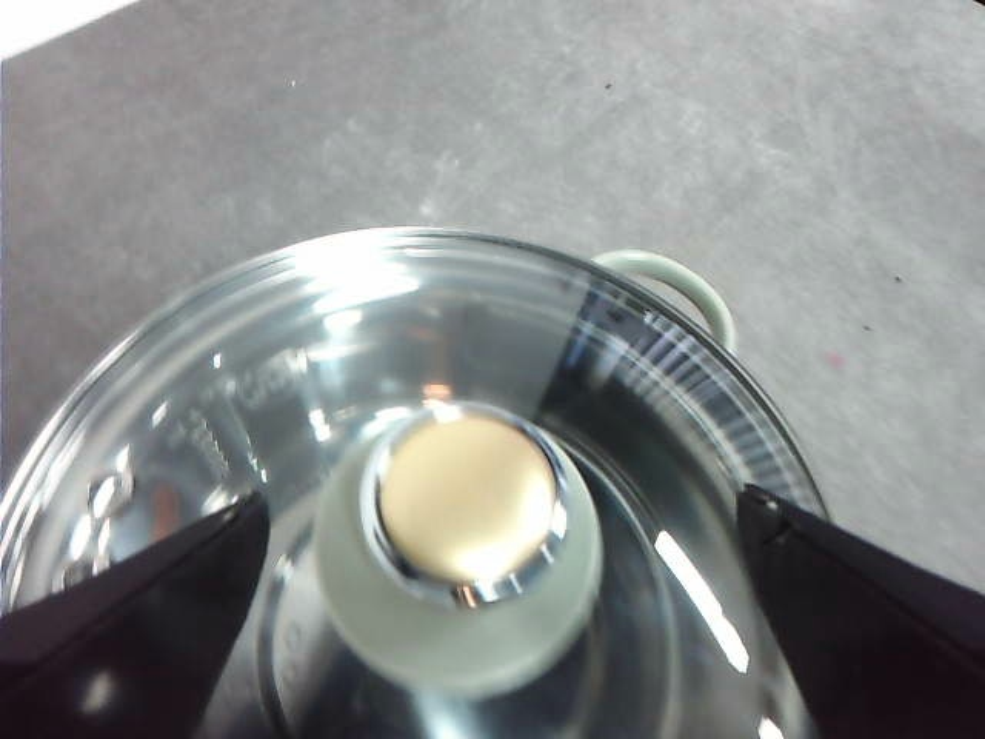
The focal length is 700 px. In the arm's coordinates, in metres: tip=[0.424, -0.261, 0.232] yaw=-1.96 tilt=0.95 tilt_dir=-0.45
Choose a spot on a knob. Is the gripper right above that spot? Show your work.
Knob: at (462, 558)
Spot straight below the gripper: (495, 548)
Offset right in the image: about -0.008 m
Offset up in the image: about -0.002 m
Image right, in the arm's axes = (cos(yaw), sin(yaw)) = (cos(-1.96), sin(-1.96)) = (-0.379, -0.925)
Image up, in the arm's axes = (-sin(yaw), cos(yaw)) = (0.925, -0.379)
Move = offset right * image right + offset up * image up = -0.008 * (-0.379, -0.925) + (-0.002) * (0.925, -0.379) = (0.001, 0.008) m
Target = tip + move = (0.424, -0.261) + (0.001, 0.008) = (0.425, -0.253) m
Distance to move = sqrt(0.001^2 + 0.008^2) = 0.008 m
Lined up (within 0.02 m)? 0.008 < 0.02, so yes
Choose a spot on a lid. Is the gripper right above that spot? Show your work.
Lid: at (462, 385)
Spot straight below the gripper: (495, 548)
Offset right in the image: about -0.008 m
Offset up in the image: about 0.102 m
Image right, in the arm's axes = (cos(yaw), sin(yaw)) = (cos(-1.96), sin(-1.96)) = (-0.379, -0.925)
Image up, in the arm's axes = (-sin(yaw), cos(yaw)) = (0.925, -0.379)
Move = offset right * image right + offset up * image up = -0.008 * (-0.379, -0.925) + 0.102 * (0.925, -0.379) = (0.097, -0.031) m
Target = tip + move = (0.424, -0.261) + (0.097, -0.031) = (0.521, -0.292) m
Distance to move = sqrt(0.097^2 + (-0.031)^2) = 0.102 m
Lined up (within 0.02 m)? 0.102 >= 0.02, so no
